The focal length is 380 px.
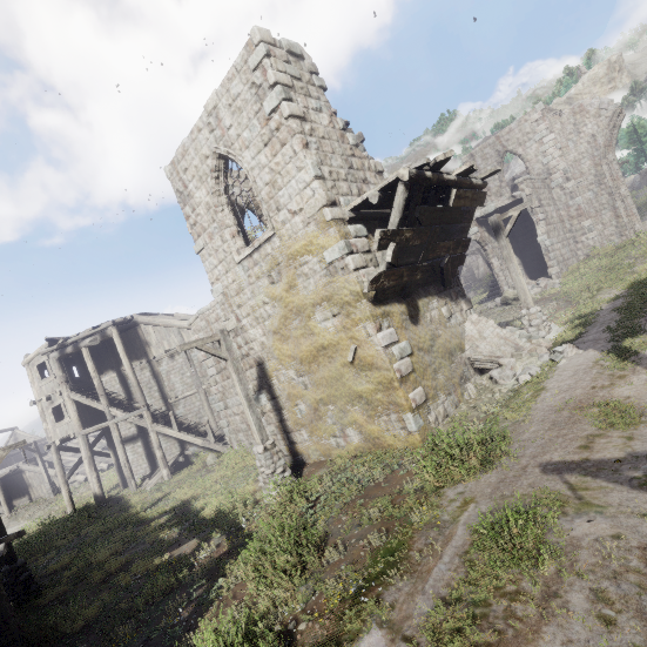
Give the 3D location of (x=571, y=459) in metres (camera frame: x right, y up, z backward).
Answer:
(4.04, -2.23, -6.10)

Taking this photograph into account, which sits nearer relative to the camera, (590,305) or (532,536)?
(532,536)

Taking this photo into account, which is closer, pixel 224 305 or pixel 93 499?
pixel 224 305

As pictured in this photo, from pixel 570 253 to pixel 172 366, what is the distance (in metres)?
27.1

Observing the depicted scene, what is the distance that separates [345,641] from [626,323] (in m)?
11.3

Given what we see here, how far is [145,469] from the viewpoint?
937 inches

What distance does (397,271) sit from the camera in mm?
9882

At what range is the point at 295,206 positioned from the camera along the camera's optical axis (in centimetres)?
1019

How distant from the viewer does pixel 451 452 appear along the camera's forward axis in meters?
6.92

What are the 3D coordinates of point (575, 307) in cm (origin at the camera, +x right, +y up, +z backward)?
(1033, 64, -1568)

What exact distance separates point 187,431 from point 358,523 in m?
18.9

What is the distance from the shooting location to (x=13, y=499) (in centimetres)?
3123

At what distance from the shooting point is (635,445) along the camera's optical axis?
18.9 ft

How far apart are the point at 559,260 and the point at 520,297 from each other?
12.9 metres

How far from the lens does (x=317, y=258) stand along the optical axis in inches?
397

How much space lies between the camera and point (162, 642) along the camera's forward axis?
6195mm

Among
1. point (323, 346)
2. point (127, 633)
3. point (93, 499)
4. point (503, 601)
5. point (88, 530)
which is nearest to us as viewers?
point (503, 601)

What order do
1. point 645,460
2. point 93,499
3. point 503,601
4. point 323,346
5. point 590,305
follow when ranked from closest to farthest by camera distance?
point 503,601
point 645,460
point 323,346
point 590,305
point 93,499

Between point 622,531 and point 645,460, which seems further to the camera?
point 645,460

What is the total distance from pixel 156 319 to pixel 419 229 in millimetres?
19242

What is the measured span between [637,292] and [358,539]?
13377 millimetres

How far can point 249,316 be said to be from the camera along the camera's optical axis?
1252cm

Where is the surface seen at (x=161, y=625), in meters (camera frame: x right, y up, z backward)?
(-3.07, -5.73, -6.76)
